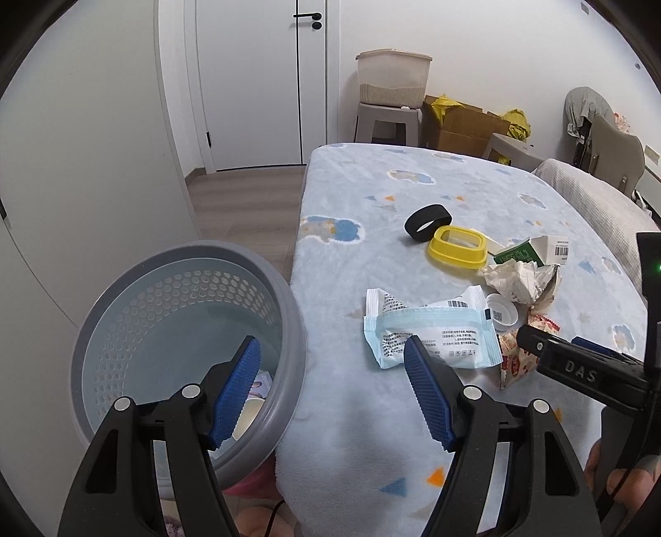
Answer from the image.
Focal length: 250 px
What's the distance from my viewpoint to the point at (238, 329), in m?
0.348 m
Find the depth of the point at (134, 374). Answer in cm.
24.5 cm
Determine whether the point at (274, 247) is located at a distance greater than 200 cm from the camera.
No
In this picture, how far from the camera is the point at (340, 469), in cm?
13.3 cm
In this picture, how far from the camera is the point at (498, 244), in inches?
10.6 in
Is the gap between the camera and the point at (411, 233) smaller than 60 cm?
Yes
